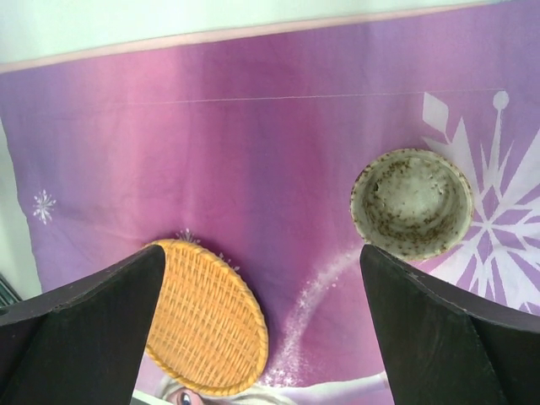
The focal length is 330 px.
How far do I need to slide sideways to line up with the speckled bowl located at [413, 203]?
4.2in right.

Left/right offset of the placemat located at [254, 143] with respect to the end effector?
0.3in left.

How far is the woven disc in front of your fingers, counting only the gripper's forward direction?
2.1in.

Say whether the woven disc is left of the gripper. Return a boolean.
True

Along the tool's pointing axis, how far past the tip is the speckled bowl?
2.8in.

